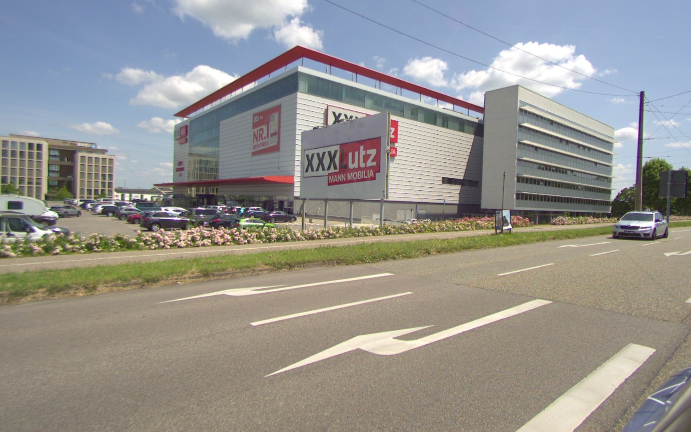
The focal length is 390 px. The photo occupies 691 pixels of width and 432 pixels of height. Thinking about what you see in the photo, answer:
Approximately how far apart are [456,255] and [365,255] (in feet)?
10.1

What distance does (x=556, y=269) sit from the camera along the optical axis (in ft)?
30.3

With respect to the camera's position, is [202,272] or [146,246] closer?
[202,272]

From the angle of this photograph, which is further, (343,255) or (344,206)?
(344,206)

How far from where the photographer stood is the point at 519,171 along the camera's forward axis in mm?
78607

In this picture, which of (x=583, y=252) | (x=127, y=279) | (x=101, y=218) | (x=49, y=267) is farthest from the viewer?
(x=101, y=218)

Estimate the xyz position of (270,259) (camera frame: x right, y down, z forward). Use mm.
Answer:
(-1794, 1013, 9370)

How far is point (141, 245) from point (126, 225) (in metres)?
32.7

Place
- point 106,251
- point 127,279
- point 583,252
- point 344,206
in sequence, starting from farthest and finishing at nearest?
1. point 344,206
2. point 583,252
3. point 106,251
4. point 127,279

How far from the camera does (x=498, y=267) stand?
31.8 feet

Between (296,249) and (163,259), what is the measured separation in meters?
3.42

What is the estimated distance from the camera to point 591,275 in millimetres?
8404

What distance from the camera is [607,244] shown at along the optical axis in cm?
1565

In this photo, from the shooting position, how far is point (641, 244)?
52.3 ft

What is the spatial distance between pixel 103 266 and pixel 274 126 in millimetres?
65036

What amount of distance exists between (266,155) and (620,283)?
6951cm

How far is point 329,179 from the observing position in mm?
22695

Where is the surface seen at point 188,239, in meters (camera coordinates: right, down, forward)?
(-5.21, 0.76, 12.92)

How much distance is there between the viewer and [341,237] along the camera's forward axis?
655 inches

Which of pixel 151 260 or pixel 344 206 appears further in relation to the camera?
pixel 344 206

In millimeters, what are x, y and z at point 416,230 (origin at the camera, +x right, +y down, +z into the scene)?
(3714, 712, 20053)

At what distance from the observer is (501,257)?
1157cm

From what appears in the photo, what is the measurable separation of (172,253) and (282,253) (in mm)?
3154
